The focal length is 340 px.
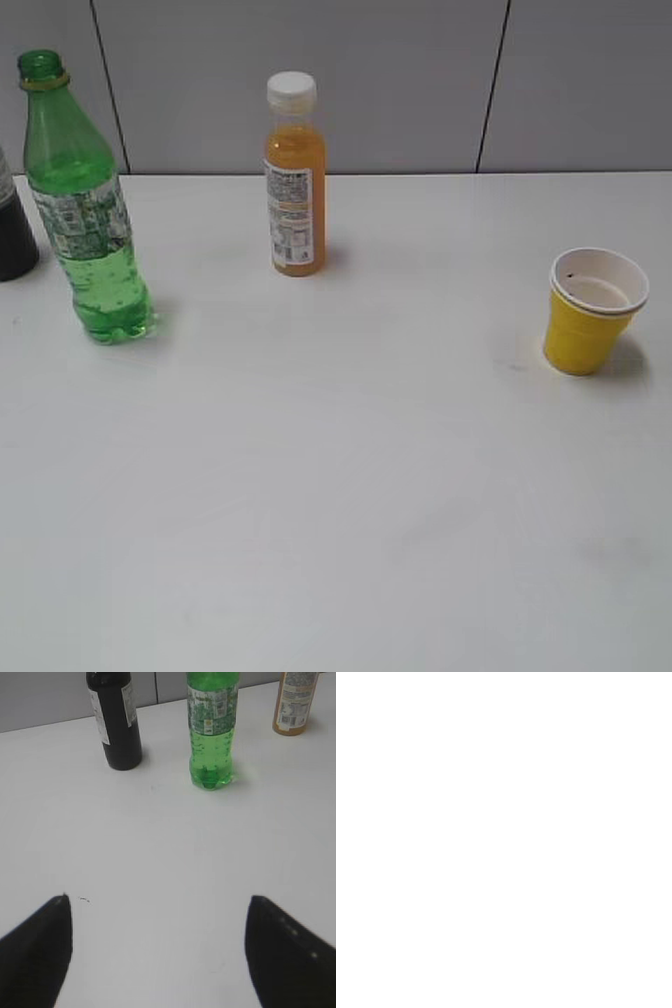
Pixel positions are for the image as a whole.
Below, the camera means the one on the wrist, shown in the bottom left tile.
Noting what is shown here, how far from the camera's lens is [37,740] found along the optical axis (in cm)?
60.9

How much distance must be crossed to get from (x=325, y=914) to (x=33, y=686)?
1.882ft

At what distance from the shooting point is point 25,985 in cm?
8.0

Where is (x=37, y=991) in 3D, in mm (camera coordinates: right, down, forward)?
(-33, 39, 89)

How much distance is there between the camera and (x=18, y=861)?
17.07 inches

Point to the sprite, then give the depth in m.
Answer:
(211,729), 0.415 m

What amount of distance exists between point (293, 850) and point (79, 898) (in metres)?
0.257

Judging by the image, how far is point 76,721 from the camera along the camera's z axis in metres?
0.648

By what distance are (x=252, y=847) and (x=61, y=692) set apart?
1.460 feet

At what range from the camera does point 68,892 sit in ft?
1.311

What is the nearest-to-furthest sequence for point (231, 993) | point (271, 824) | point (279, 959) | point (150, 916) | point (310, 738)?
1. point (279, 959)
2. point (231, 993)
3. point (150, 916)
4. point (271, 824)
5. point (310, 738)

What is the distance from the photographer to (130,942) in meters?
0.358

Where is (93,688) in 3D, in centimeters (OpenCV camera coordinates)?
(-9.9, -20.1, 44.8)

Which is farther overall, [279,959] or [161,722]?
[161,722]

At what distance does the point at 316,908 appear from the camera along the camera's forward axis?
0.366 meters

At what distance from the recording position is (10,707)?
1.997ft

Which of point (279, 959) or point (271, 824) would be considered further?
point (271, 824)

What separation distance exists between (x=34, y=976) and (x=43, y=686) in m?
0.622
